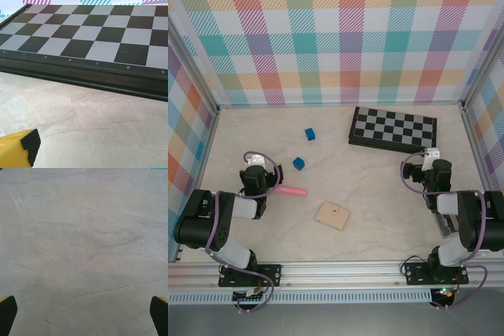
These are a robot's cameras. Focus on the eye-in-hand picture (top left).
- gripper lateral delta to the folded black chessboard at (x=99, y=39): left by 10 mm
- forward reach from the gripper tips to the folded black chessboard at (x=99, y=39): 149 mm
